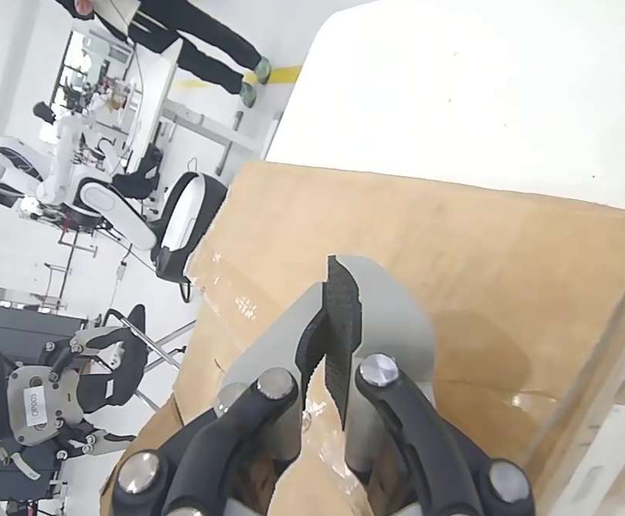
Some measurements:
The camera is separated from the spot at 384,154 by 0.44 m.
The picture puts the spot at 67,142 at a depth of 1.76 m.
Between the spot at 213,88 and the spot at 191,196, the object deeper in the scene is the spot at 213,88.
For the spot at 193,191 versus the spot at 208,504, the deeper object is the spot at 193,191.
